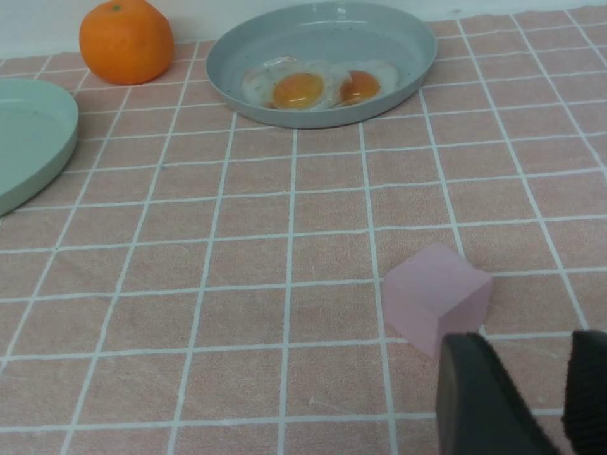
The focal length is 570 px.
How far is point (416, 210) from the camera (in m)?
0.35
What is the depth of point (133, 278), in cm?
32.9
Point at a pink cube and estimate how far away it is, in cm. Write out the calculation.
Pixel: (435, 286)
Endpoints: (402, 335), (467, 262)
Size in the image = sqrt((467 - 402)^2 + (335 - 262)^2) = 98 px
True size ≈ 4.7 cm
Distance = focal length * true size / size in the image = 570 * 4.7 / 98 = 27.3 cm
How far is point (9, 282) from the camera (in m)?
0.34
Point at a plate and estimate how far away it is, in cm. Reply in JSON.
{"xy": [337, 32], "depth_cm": 52.8}
